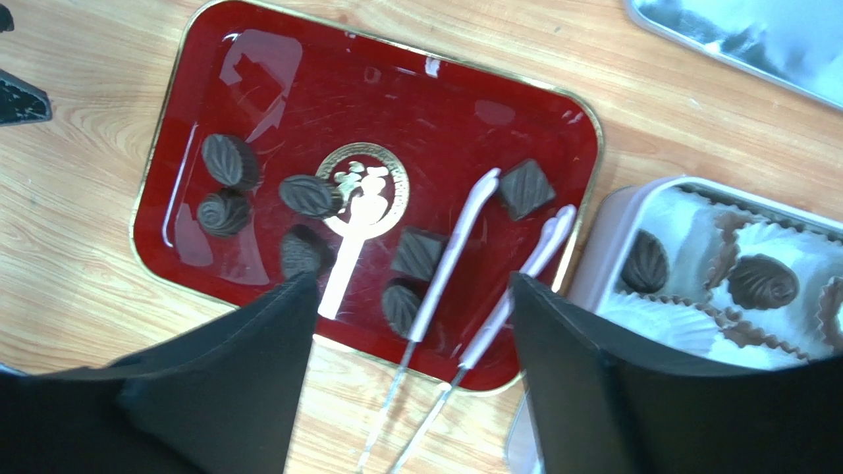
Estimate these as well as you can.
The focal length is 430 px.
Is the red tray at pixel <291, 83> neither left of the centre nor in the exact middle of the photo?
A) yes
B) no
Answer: B) no
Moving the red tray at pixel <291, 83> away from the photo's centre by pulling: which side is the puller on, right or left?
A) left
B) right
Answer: A) left
